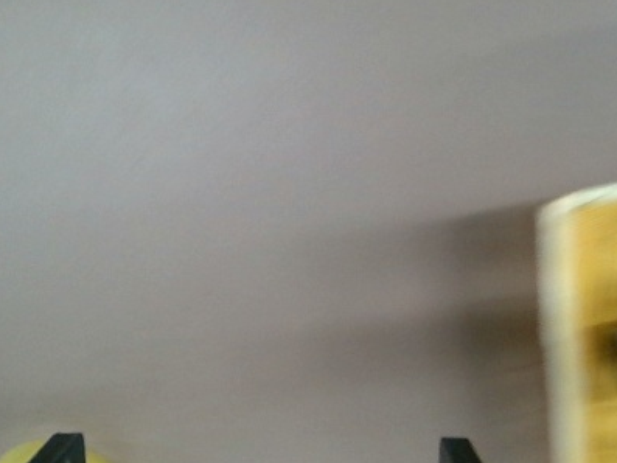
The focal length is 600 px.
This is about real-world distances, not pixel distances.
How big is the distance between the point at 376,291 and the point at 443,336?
51mm

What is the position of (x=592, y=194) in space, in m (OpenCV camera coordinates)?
(0.143, -0.018, 0.302)

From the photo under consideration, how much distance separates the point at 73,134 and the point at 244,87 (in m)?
0.12

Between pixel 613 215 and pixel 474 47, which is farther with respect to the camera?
pixel 474 47

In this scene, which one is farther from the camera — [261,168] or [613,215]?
[261,168]

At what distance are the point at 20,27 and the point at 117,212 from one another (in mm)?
133

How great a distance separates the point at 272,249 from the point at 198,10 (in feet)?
0.51

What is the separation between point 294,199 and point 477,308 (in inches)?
5.30

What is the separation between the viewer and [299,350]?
0.40m

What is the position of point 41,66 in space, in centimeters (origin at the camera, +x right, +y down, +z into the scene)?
(-17.3, -10.7, 38.6)

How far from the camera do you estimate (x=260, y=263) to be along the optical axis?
0.39m

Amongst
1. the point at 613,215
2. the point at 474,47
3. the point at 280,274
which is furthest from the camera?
the point at 280,274

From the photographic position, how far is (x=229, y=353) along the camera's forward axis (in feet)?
1.31

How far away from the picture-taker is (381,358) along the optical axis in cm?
39.1

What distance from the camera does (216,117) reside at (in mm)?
381

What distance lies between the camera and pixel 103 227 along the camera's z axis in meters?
0.40

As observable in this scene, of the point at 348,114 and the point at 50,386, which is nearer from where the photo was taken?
the point at 348,114

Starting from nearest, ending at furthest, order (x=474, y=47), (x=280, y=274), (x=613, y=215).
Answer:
(x=613, y=215)
(x=474, y=47)
(x=280, y=274)

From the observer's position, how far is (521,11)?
0.36 m

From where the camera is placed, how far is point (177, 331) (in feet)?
1.32

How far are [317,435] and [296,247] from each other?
0.13m

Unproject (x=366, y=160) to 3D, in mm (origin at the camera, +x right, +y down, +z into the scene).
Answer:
(36, -44, 376)

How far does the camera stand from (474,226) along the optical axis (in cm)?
37.4
